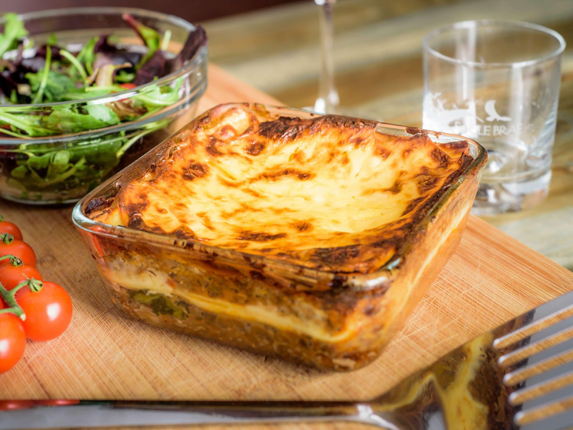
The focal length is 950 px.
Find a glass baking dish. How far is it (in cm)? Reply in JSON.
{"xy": [269, 278], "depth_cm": 36.7}
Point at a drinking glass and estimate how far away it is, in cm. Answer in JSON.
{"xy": [498, 103], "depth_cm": 50.8}
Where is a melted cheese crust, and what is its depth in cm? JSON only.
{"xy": [293, 187], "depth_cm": 43.7}
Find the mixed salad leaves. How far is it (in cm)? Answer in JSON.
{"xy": [43, 85], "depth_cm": 53.0}
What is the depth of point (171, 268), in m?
0.389
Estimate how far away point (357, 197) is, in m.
0.424
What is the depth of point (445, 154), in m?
0.431
